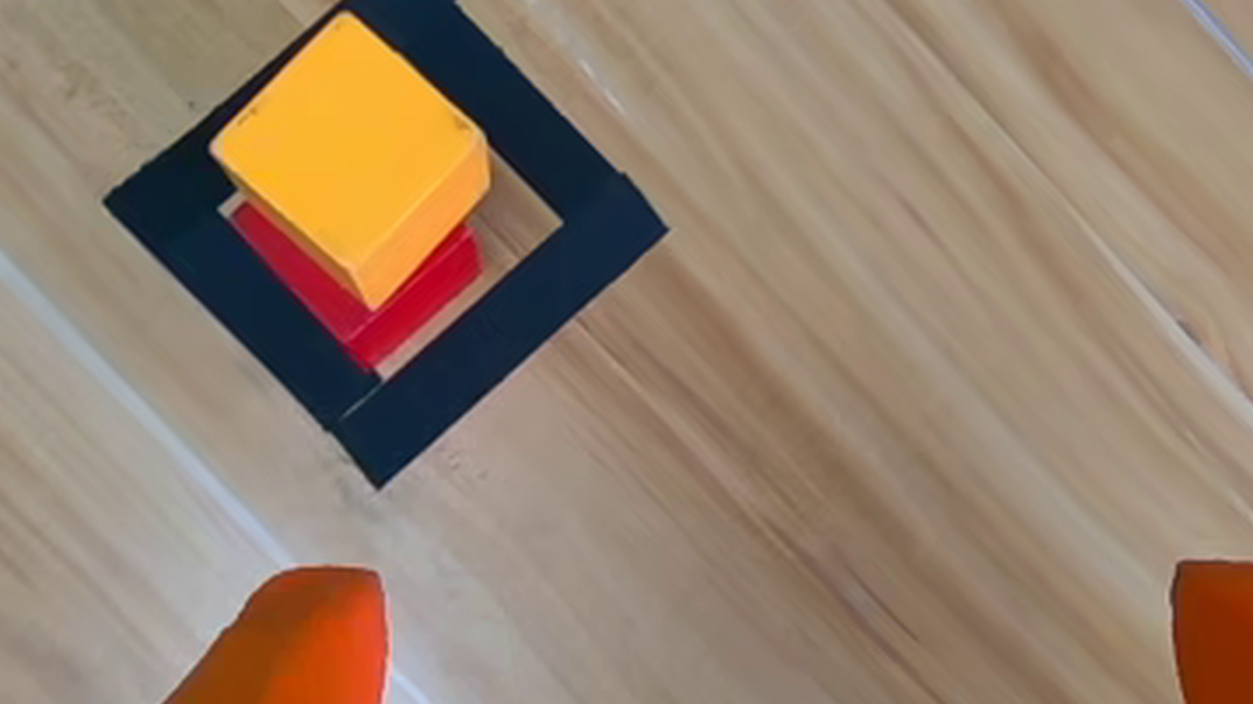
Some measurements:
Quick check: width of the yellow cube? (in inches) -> The yellow cube: about 2 inches.
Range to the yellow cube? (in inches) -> Roughly 11 inches.
